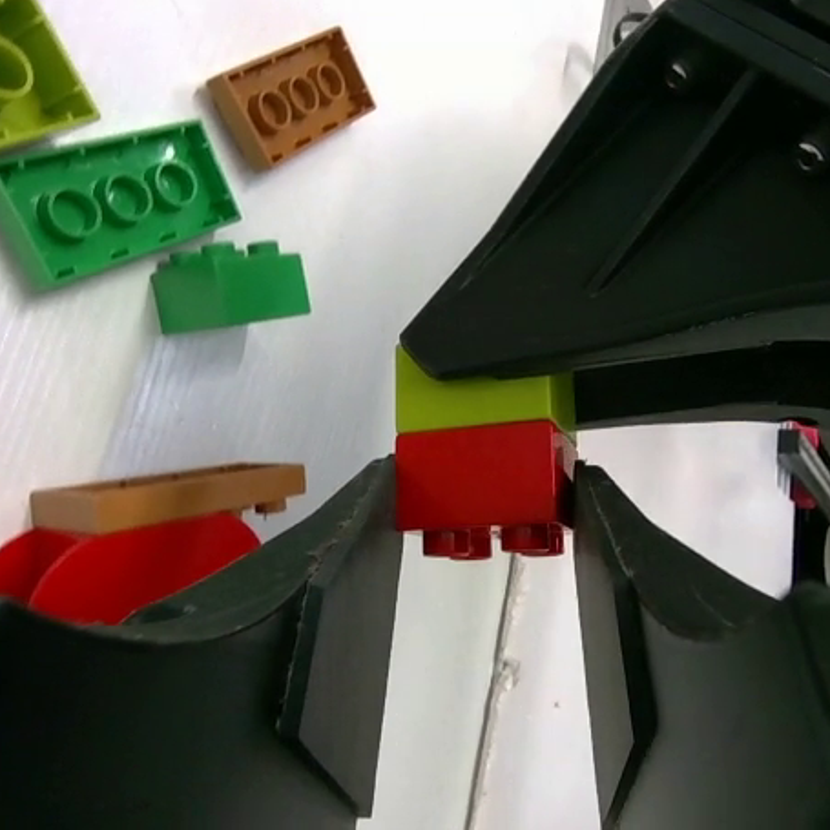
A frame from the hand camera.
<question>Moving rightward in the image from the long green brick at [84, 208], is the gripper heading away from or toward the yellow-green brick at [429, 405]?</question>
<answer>Toward.</answer>
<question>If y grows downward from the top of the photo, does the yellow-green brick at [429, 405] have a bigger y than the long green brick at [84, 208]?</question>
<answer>Yes.</answer>
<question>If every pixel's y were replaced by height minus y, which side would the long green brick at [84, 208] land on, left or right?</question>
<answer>Left.</answer>
